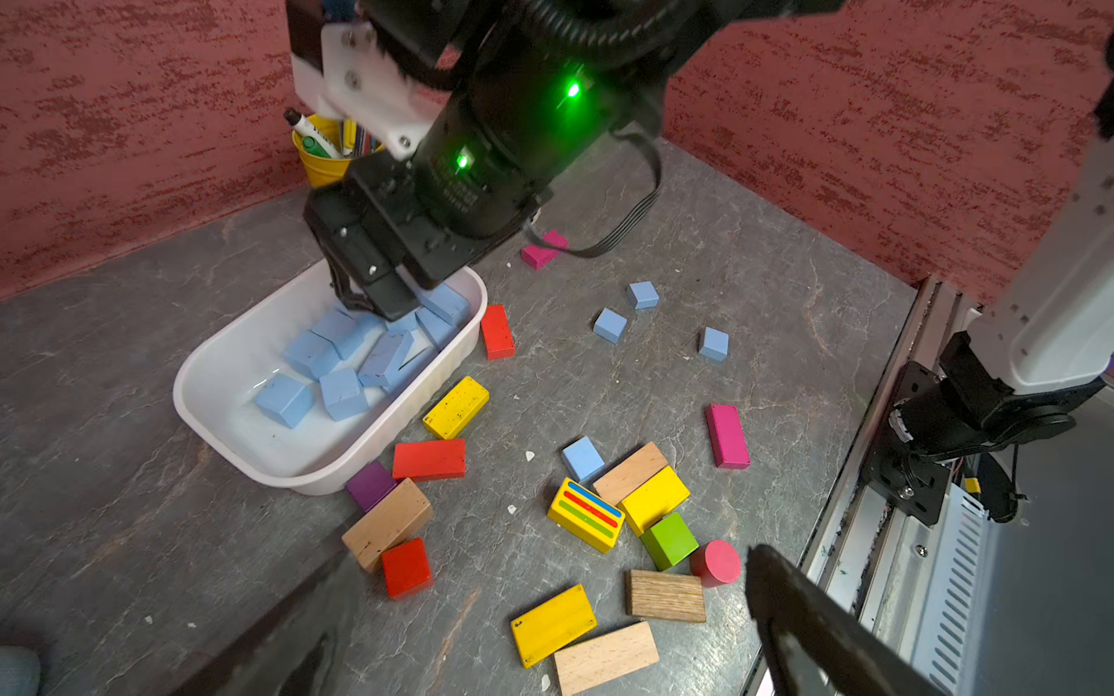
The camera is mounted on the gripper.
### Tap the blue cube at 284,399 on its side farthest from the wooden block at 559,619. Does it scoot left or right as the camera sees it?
Right

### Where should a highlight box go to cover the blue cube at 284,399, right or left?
Left

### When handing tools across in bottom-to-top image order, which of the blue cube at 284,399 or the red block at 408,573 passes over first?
The red block

